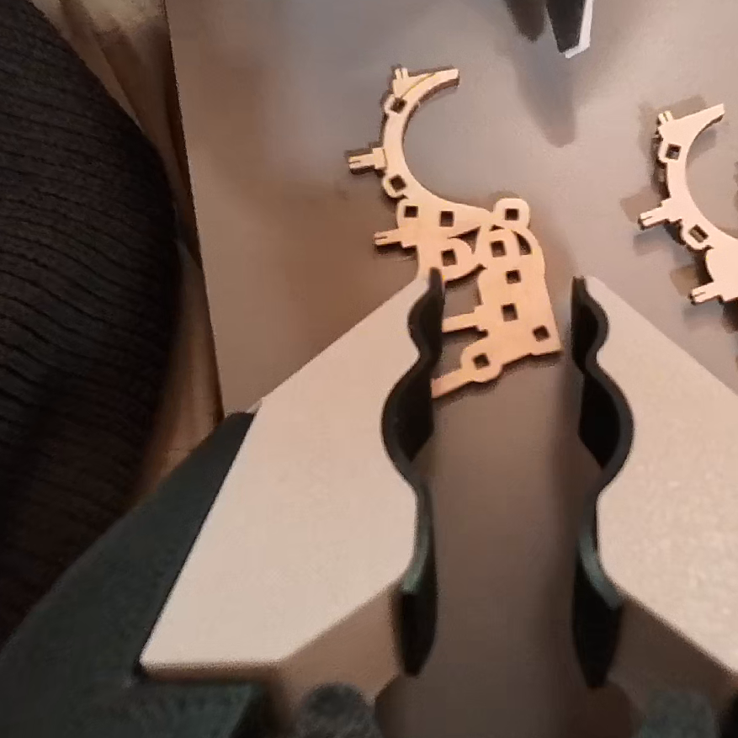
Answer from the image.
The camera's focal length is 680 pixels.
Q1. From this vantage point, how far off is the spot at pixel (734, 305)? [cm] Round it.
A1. approximately 14 cm

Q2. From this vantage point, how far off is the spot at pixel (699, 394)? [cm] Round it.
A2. approximately 9 cm

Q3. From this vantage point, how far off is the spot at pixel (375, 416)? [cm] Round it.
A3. approximately 10 cm

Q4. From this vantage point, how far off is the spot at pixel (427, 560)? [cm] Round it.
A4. approximately 8 cm

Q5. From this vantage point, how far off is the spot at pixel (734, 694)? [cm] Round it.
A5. approximately 6 cm

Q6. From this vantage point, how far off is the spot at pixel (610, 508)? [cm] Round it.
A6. approximately 8 cm

